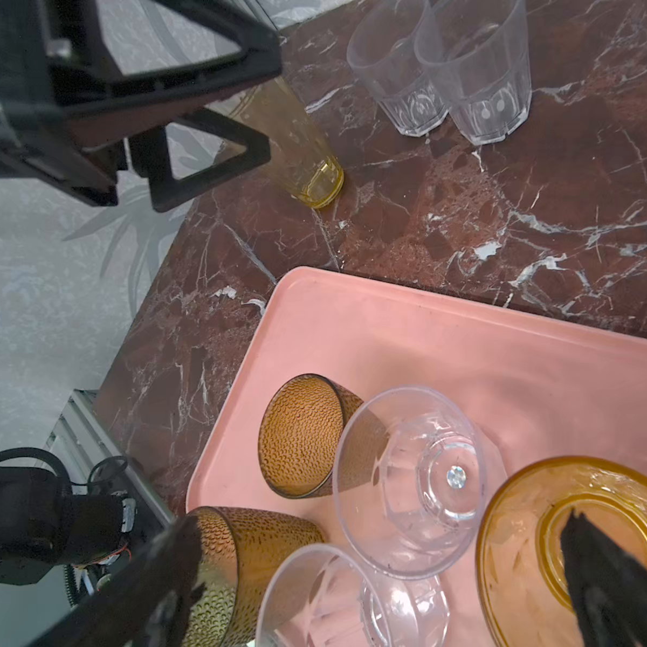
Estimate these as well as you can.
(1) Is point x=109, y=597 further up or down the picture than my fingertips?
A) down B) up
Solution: A
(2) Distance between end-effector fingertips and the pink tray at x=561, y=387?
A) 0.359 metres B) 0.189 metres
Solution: B
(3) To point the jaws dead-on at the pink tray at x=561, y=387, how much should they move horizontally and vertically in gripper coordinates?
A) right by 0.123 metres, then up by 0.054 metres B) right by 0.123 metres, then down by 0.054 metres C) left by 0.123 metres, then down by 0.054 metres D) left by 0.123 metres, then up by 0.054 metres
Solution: B
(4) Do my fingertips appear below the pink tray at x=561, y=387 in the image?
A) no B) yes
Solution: B
